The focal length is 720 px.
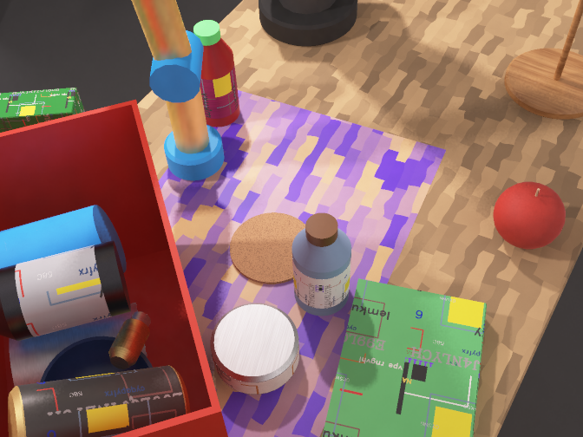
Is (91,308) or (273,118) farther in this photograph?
(273,118)

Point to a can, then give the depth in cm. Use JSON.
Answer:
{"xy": [255, 348], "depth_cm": 68.3}

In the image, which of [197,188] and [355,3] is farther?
[355,3]

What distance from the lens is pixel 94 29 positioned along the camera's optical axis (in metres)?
2.311

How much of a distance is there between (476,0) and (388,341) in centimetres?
58.2

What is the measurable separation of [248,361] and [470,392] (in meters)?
0.204

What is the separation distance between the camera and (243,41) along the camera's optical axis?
3.324 ft

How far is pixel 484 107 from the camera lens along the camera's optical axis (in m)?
0.917

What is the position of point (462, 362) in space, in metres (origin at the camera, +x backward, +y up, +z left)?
(-0.681, -0.134, -0.159)

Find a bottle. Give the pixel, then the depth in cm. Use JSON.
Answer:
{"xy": [217, 76], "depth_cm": 84.7}

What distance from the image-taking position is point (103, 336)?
606 millimetres

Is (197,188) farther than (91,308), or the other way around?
(197,188)

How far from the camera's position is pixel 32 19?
2.354 m

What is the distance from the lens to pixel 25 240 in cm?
58.9

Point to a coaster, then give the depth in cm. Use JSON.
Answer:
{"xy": [265, 247], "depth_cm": 79.1}

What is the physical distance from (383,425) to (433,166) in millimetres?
335

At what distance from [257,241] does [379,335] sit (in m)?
0.179

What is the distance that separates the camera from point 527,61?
945 mm

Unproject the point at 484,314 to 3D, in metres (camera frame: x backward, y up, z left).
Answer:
(-0.711, -0.093, -0.187)

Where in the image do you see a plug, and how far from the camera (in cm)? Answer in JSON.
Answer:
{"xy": [130, 341], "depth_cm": 58.0}

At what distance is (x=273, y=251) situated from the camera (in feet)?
2.583
